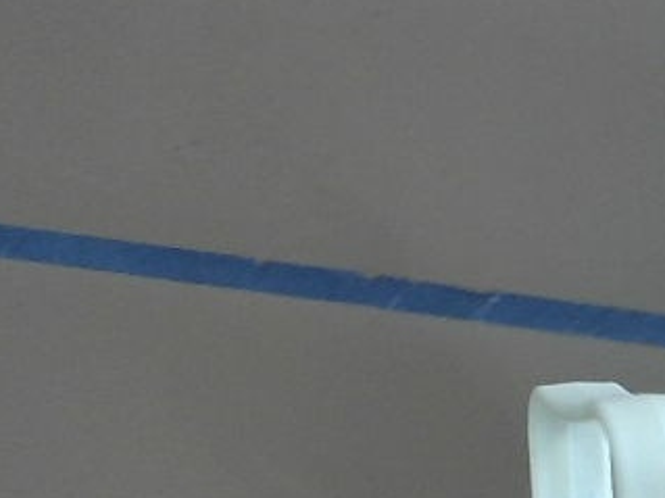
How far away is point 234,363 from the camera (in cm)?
29.0

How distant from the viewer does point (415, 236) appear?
0.954 ft

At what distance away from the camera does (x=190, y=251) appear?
29.2cm

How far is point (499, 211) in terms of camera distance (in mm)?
291

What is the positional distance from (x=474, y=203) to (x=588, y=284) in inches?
1.67

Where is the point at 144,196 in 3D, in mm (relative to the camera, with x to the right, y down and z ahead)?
(-56, -15, 294)

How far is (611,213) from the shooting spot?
290 mm

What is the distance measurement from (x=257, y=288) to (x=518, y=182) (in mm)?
84

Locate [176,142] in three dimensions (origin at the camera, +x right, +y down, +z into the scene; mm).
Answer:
(-46, -31, 294)

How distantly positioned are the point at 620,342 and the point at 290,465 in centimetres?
10.6

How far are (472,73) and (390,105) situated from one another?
2.6 cm

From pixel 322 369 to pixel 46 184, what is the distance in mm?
99

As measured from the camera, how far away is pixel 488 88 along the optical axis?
29.3 centimetres

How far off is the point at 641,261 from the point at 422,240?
0.218 ft

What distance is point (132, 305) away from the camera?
292 millimetres

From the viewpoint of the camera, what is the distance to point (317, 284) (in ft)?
0.954

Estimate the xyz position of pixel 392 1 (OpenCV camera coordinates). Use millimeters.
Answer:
(18, -74, 295)

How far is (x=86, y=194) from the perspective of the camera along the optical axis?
294mm
